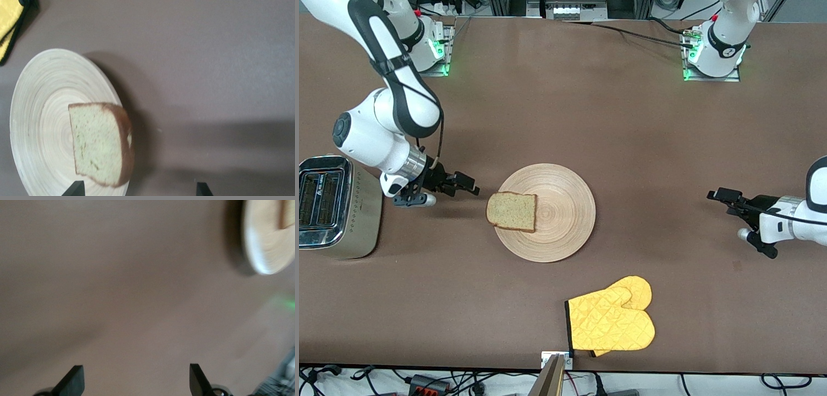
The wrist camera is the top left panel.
**How far past the fingertips, in the pointing direction, is the mitt seen at (x=7, y=25)? Roughly is fine. Don't use digits.**
twenty-four centimetres

**Distance from the jaw tips to the bread seen at (x=99, y=144) along the approach axis? Roughly is fine. Don't use digits.**
nine centimetres

**Left or right of the claw is the bread seen at (x=99, y=144)?**
left

**Figure out whether the mitt seen at (x=7, y=25) lies left or right of the hand.**
left

